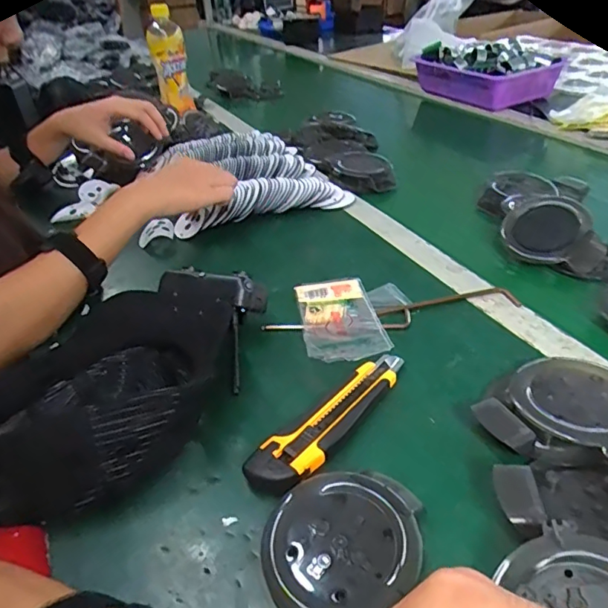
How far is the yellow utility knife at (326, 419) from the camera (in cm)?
38.1
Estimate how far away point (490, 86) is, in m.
1.004
